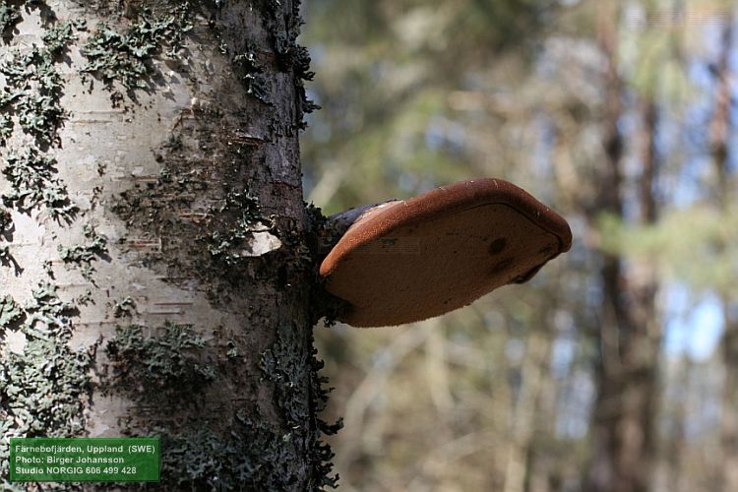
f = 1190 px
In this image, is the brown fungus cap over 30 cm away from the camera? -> Yes
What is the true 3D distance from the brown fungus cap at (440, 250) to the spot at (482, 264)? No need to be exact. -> 4 cm
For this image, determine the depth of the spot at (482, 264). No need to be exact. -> 67 cm
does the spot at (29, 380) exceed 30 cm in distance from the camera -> Yes
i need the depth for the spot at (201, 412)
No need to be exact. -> 56 cm
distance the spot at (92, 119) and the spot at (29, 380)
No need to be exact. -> 13 cm
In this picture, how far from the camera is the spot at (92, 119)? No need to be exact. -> 57 cm
